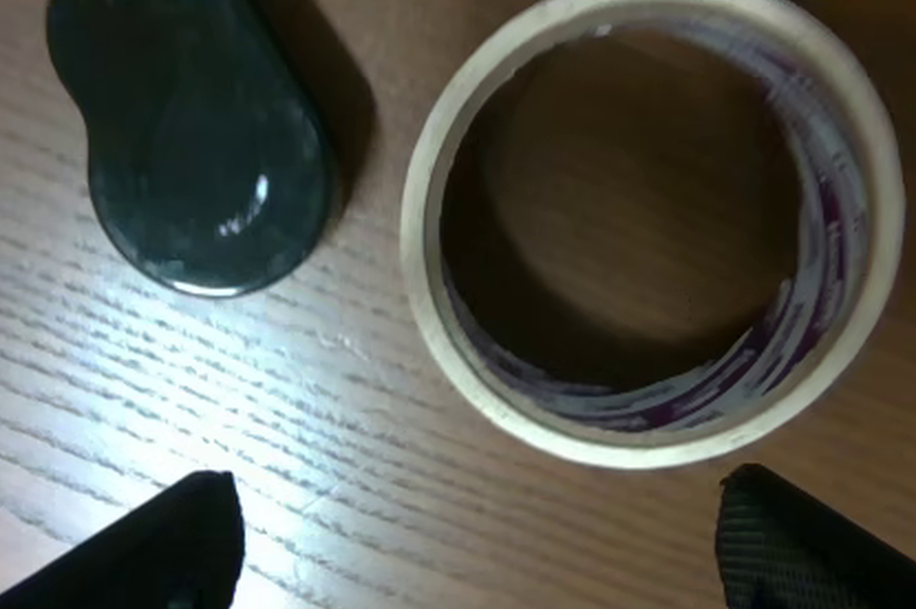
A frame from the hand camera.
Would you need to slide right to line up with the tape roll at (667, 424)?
Yep.

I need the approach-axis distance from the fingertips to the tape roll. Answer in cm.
4.2

